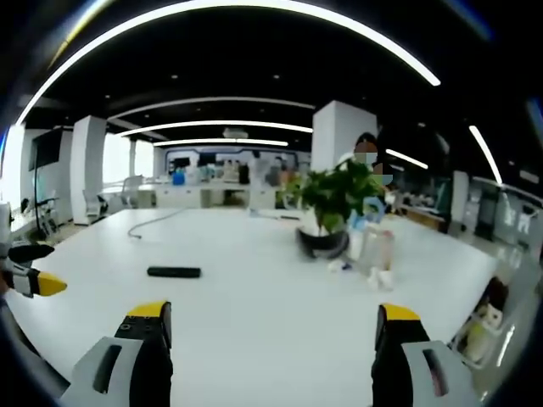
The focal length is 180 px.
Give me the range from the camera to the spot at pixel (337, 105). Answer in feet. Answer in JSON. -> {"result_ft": 8.6}
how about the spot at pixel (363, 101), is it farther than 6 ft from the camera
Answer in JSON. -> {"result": true}
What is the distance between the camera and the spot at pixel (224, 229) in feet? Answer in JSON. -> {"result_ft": 2.5}
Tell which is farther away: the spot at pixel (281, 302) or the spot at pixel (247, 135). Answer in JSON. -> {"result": "spot at pixel (247, 135)"}
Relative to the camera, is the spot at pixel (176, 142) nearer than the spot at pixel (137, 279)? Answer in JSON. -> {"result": false}
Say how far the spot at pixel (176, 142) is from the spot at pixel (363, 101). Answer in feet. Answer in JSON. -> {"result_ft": 18.6}
